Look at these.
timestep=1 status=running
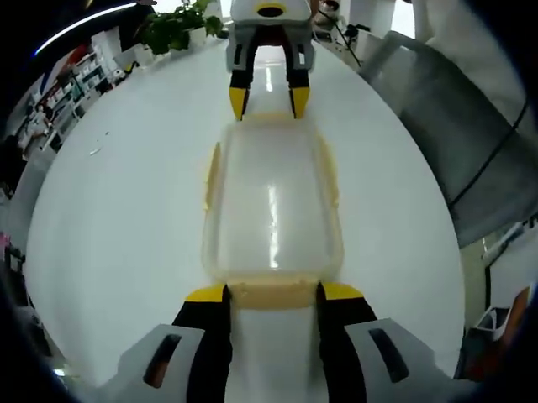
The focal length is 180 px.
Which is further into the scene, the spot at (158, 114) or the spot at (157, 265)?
The spot at (158, 114).
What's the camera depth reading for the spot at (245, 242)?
~0.141m.
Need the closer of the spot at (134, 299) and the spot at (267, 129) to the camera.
The spot at (134, 299).
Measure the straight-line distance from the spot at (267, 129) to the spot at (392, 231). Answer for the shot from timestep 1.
~0.176m.
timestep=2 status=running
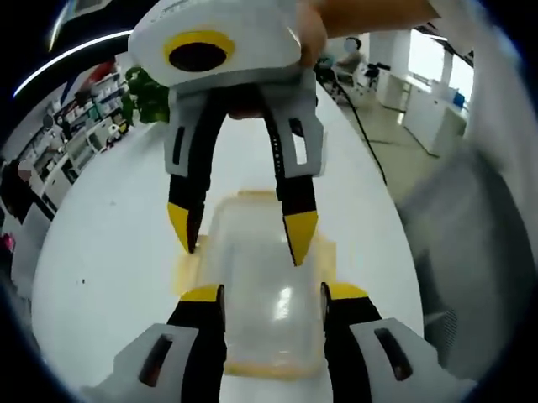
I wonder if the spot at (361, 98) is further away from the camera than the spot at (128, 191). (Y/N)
Y.
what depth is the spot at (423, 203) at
~0.215m.
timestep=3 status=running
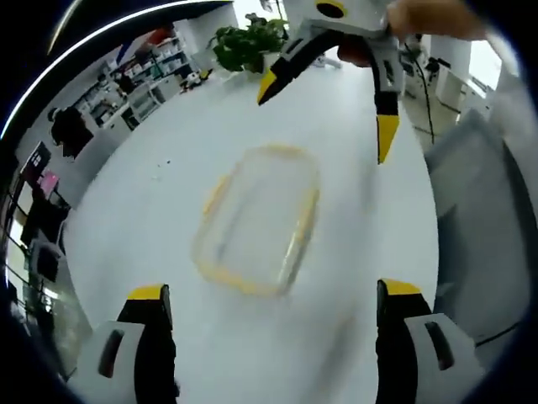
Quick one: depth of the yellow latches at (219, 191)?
~0.307m.
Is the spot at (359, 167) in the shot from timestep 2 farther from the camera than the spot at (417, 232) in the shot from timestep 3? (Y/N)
Y.
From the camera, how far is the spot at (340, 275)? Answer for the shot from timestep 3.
~0.201m.
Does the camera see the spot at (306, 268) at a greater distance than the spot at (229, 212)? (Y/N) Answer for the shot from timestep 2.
N.
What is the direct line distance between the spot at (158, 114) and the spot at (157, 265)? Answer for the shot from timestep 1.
~0.264m.
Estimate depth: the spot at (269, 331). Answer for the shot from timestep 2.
~0.160m.
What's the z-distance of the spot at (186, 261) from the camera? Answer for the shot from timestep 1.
~0.132m.
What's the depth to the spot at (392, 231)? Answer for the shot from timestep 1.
~0.141m.
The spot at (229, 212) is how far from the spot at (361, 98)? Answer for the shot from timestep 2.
~3.892m.
